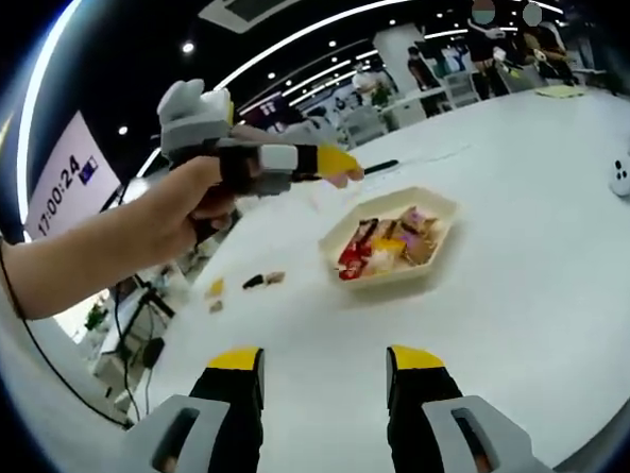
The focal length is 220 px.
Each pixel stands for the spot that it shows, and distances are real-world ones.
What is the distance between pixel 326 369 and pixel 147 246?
0.666 feet

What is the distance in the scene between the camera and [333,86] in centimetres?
464.7

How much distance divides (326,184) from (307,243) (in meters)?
0.36

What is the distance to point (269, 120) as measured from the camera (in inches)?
101.93

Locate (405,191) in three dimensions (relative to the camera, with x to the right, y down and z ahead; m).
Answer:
(0.152, -0.077, 0.355)

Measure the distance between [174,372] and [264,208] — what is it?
76.5cm

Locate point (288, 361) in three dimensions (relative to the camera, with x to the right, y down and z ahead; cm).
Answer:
(-3.3, 14.8, 23.7)

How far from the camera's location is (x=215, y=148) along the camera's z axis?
0.511 feet

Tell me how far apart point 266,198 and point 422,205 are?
940 mm

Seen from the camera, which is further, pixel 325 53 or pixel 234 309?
pixel 325 53

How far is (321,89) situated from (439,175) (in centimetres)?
555.8

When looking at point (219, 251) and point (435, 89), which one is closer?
point (219, 251)

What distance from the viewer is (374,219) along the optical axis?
361mm

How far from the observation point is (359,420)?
0.14 metres

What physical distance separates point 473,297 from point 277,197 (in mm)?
929

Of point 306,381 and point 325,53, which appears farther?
point 325,53

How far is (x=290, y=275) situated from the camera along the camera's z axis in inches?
15.53

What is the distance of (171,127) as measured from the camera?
145 millimetres

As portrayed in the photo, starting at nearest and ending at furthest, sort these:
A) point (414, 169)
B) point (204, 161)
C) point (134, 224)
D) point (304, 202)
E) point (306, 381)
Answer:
point (134, 224) → point (204, 161) → point (306, 381) → point (414, 169) → point (304, 202)

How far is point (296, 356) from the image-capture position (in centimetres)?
23.7

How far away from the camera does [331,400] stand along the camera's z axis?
6.70 inches

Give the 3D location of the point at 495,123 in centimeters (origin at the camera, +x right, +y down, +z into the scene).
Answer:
(55.9, -36.4, 46.7)

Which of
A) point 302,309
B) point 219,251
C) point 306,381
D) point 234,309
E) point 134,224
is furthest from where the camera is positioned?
point 219,251
